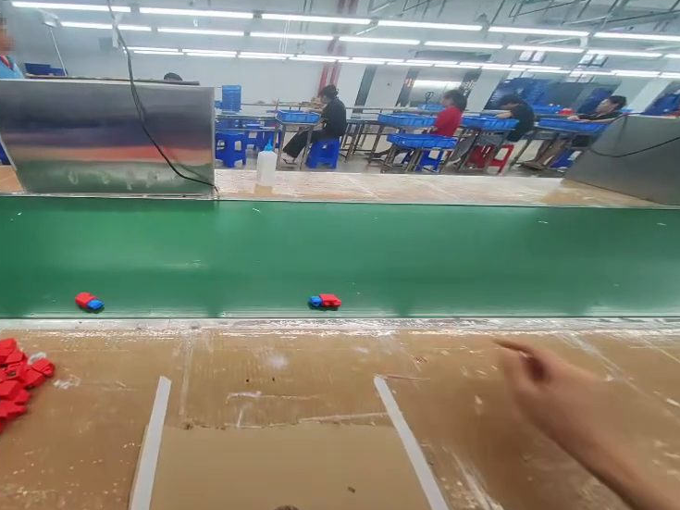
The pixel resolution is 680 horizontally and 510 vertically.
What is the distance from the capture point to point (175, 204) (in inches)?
34.00

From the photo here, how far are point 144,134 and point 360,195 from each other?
0.755 m

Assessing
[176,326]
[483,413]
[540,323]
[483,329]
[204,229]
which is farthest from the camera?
[204,229]

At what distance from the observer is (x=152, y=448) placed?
269 millimetres

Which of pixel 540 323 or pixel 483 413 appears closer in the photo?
pixel 483 413

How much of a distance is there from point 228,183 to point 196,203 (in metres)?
0.200

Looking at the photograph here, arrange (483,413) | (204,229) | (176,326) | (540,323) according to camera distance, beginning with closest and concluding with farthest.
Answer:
(176,326) < (483,413) < (540,323) < (204,229)

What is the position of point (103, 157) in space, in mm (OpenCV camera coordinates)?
(-666, -378, 677)

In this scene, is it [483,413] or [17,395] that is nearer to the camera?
[17,395]

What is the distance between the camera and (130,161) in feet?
2.348

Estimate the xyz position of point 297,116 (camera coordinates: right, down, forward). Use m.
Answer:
(-0.455, -2.047, 3.269)

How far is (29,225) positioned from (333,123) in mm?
3672

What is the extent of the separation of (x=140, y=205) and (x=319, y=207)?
1.982 feet

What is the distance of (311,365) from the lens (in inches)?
16.62

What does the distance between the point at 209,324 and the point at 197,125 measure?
69.3cm

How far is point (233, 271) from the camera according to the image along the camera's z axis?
115.8 centimetres

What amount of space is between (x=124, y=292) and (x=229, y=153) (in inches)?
114.73

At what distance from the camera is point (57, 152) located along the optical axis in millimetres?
622

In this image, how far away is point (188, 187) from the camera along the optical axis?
83.7 cm

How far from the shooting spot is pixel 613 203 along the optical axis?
1.727 m

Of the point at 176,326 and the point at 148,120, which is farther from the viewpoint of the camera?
the point at 148,120

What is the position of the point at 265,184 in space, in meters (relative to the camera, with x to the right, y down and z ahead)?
(-0.259, -0.339, 1.042)

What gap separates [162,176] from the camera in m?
0.778
